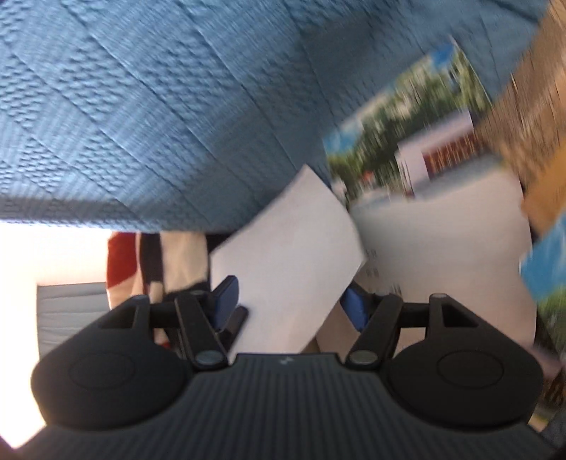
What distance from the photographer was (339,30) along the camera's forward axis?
0.172m

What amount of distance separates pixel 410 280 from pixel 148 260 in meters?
0.361

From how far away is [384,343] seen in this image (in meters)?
0.062

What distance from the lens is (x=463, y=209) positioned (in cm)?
14.8

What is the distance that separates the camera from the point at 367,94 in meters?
0.195

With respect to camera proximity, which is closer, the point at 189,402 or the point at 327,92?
the point at 189,402

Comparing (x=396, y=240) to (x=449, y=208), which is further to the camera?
(x=396, y=240)

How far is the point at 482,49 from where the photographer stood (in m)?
0.099

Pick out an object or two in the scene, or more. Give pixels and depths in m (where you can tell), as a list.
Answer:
- white card (287, 265)
- building (417, 142): 0.160 m
- blue fabric (159, 106): 0.194 m

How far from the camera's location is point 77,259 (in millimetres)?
2281

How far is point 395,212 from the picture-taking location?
193mm

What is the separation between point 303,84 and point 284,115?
3.7 centimetres

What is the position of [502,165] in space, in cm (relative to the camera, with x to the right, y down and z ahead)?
(12.9, -3.3, 11.7)

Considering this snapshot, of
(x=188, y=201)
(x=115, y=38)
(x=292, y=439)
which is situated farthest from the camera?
(x=188, y=201)

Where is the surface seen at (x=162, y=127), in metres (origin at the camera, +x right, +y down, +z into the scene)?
(-0.115, -0.085, 0.212)

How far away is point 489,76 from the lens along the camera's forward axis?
0.102 meters

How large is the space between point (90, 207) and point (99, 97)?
5.99 inches

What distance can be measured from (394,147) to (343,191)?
0.071 meters
